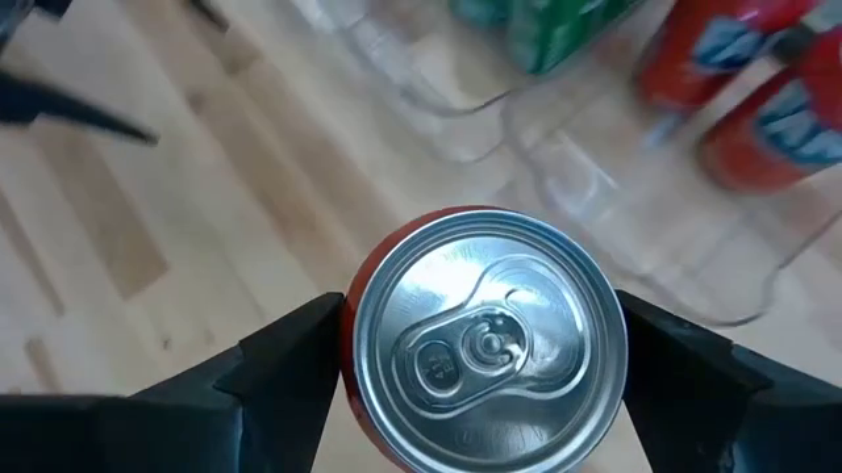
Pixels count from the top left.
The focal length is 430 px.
Knock the held red can at column 486, row 344 into the red cans at column 787, row 121: which way does the red cans at column 787, row 121 go on camera, right or left?
right
To centre the red cans at column 787, row 121 by extending the frame, which side should I extend, right or left?
right
Dragging both straight at the camera, does the red cans at column 787, row 121 reach it after the held red can at column 486, row 344?
yes
